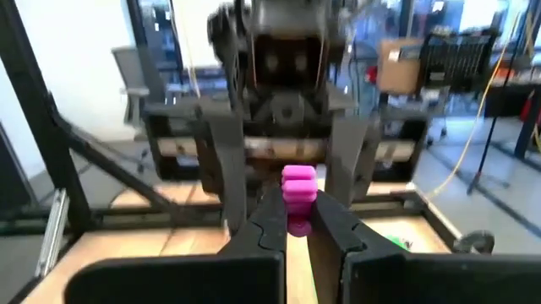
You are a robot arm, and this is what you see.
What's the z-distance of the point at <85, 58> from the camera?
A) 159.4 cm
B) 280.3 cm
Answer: B
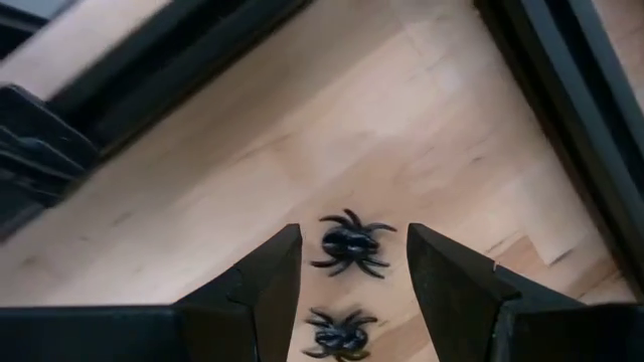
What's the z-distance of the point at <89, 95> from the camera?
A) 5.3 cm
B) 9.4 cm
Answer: B
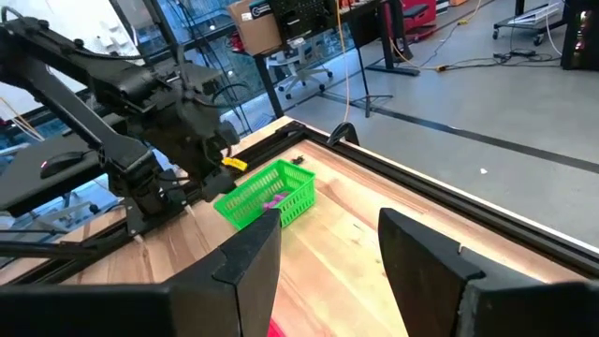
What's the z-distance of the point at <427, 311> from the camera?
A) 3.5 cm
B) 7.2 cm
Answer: B
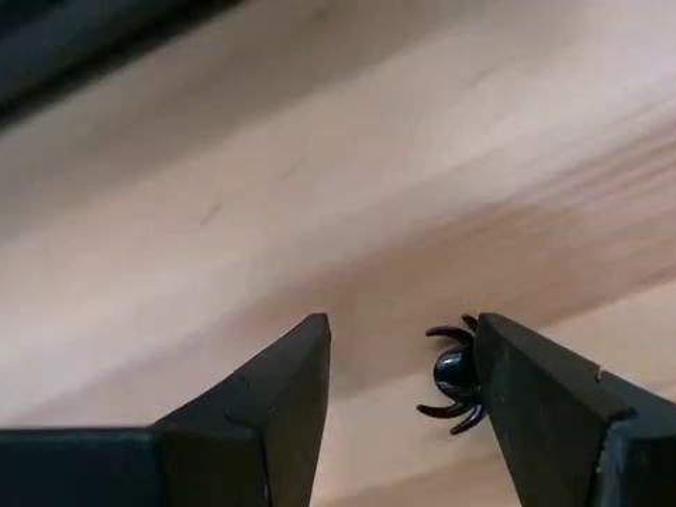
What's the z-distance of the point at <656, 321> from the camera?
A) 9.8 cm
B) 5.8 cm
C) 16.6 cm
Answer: A
